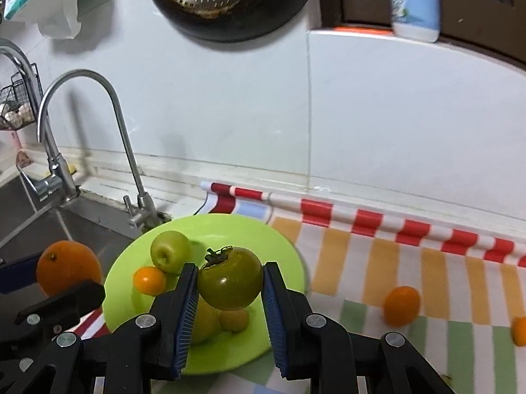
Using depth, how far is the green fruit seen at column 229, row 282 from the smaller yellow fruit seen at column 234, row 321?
13.9 cm
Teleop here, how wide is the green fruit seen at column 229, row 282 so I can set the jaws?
2.8 cm
